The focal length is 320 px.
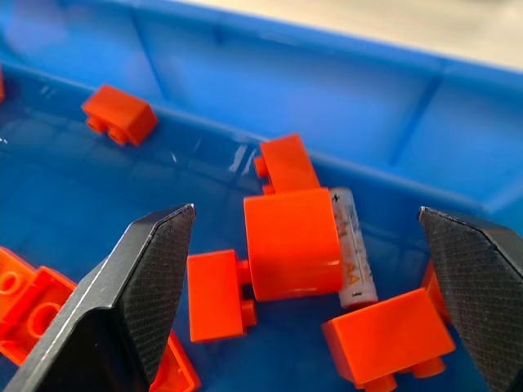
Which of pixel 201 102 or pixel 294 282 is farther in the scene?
pixel 201 102

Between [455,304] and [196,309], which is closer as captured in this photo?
[455,304]

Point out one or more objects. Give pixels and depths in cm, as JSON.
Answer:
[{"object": "thin silver-grey AA battery", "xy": [353, 246], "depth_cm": 13.0}]

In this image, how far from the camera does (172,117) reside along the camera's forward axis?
0.18m

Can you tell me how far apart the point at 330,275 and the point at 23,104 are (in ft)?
0.69

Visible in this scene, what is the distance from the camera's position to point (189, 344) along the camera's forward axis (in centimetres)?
12.5

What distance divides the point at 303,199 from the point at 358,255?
3.3 cm

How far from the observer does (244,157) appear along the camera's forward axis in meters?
0.17

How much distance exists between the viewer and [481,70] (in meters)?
0.10

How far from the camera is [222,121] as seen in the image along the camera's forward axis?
0.18 meters

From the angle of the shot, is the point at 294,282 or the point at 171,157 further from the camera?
the point at 171,157

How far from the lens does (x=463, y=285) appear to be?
8.0cm

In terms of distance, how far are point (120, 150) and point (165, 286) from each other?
0.407 feet

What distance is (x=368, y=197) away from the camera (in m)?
0.15

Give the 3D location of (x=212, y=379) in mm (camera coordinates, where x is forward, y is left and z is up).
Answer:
(119, 17, -69)

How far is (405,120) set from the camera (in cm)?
12.5

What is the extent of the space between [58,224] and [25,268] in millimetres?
29

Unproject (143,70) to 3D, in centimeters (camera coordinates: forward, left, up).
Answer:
(16.3, 5.8, 6.4)
